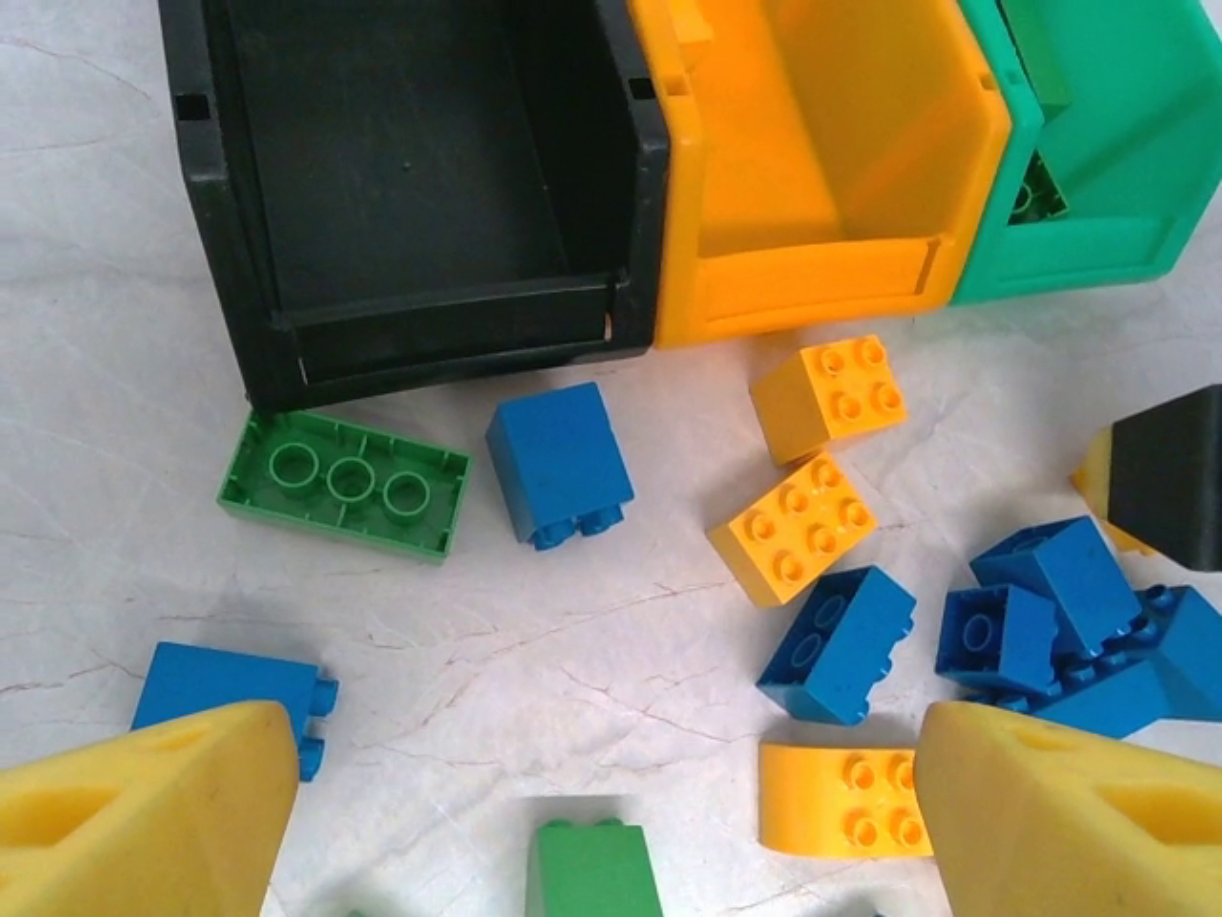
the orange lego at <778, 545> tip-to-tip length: 5cm
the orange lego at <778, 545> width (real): 3cm
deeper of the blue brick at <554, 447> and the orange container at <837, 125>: the orange container
